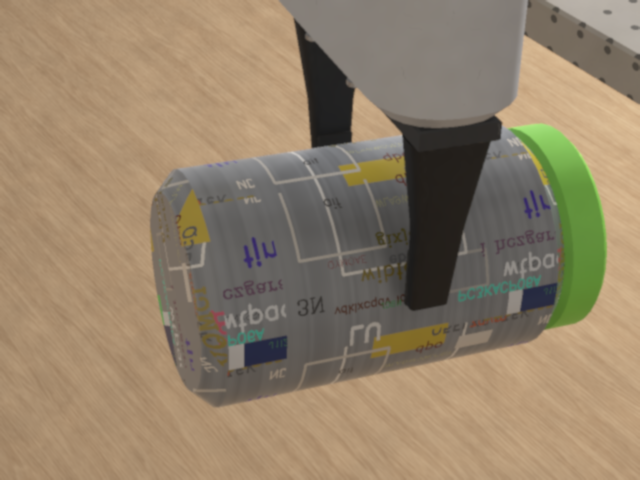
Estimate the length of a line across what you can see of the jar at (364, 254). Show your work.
Physical span ≈ 14.2 cm
Endpoints: (157, 296), (601, 207)
Span in pixels = √((601 - 157)² + (296 - 207)²) = 453 px
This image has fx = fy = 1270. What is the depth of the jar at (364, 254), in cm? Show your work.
Depth = focal length · physical span / span in pixels = 1270 · 14.2 / 453 = 39.8 cm
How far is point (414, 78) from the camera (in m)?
0.315
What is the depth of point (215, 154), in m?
2.154
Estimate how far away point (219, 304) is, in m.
0.354
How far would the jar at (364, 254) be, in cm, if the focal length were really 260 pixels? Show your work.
Depth = focal length · physical span / span in pixels = 260 · 14.2 / 453 = 8.2 cm
